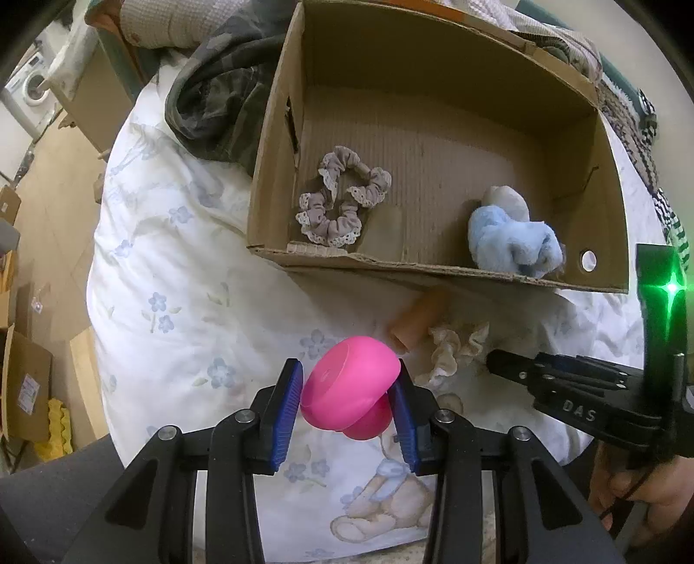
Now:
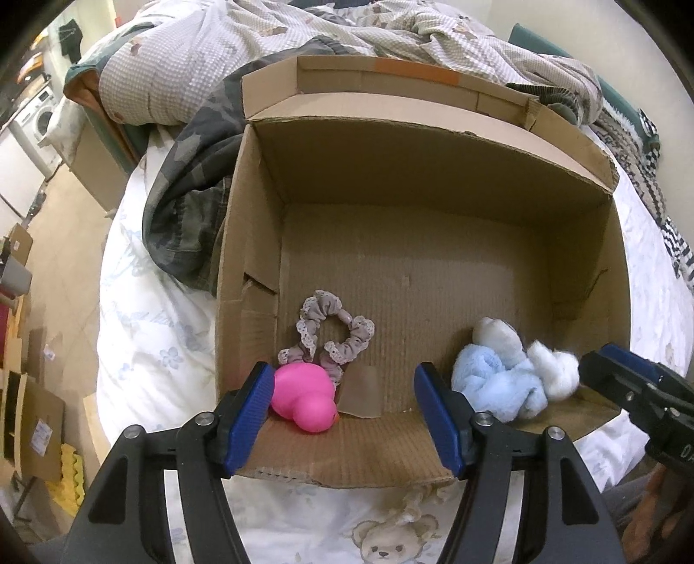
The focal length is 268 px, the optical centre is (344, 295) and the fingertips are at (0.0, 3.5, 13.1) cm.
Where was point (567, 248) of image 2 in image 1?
[563, 152]
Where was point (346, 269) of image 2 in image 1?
[365, 135]
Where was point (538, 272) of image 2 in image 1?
[537, 170]
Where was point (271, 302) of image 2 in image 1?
[293, 157]
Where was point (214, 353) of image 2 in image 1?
[229, 209]
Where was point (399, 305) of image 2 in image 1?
[413, 169]
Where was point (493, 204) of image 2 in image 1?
[495, 102]
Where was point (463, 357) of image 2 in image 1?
[477, 213]
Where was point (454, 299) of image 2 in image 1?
[463, 173]
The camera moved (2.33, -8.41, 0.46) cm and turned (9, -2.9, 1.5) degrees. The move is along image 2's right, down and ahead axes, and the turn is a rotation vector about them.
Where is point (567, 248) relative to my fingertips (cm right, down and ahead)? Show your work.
In image 1: (563, 152)
Lens distortion: too large to triangulate
Depth ≈ 19.3 cm
Right of the camera ≈ 22.2 cm
Down from the camera ≈ -4.6 cm
Offset = (right, down, depth) - fingertips = (22.2, -4.6, 19.3) - (0.0, 3.5, 13.1) = (22.2, -8.1, 6.2) cm
Is that point where the fingertips would close? no
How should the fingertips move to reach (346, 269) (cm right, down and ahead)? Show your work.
In image 1: (365, 135)
Lens distortion: too large to triangulate
Depth ≈ 21.4 cm
Right of the camera = (x - centre x) · depth / focal length = (346 - 344) · 21.4 / 268 = 0.2 cm
Down from the camera = (y - centre y) · depth / focal length = (269 - 295) · 21.4 / 268 = -2.1 cm
Offset = (right, down, depth) - fingertips = (0.2, -2.1, 21.4) - (0.0, 3.5, 13.1) = (0.2, -5.6, 8.3) cm
Is that point where the fingertips would close? no
